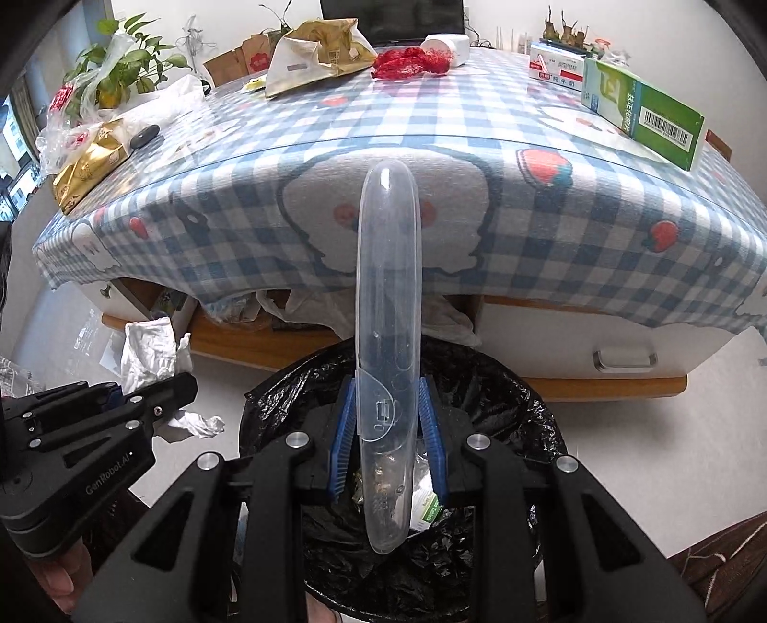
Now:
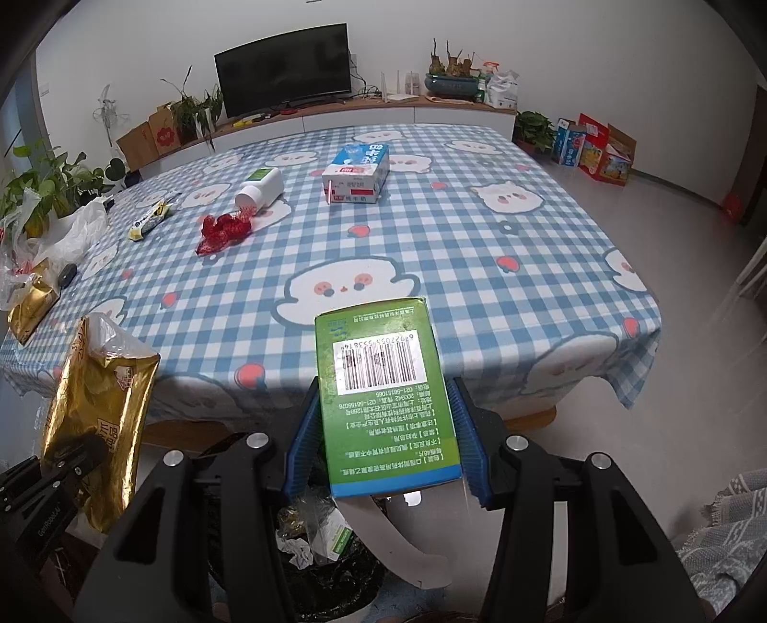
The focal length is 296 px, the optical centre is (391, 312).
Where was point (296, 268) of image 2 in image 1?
[538, 101]
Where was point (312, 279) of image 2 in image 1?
[567, 113]
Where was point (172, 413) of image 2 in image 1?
[290, 265]
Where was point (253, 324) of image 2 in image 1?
[513, 122]
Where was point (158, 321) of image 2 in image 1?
[315, 115]
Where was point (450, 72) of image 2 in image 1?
[565, 40]
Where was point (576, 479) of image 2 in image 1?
on the gripper
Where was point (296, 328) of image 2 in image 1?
[582, 140]
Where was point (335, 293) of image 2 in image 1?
[603, 131]
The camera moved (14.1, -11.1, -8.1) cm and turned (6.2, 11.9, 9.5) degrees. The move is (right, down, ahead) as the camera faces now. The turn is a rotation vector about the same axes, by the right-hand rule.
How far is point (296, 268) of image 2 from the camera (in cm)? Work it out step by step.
Match in image 1: (538, 101)
Lens distortion: too large to triangulate
Depth by eye ≈ 27.7 cm
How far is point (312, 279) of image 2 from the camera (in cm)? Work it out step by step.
Match in image 1: (567, 113)
Lens distortion: too large to triangulate
Depth by eye ≈ 26.6 cm
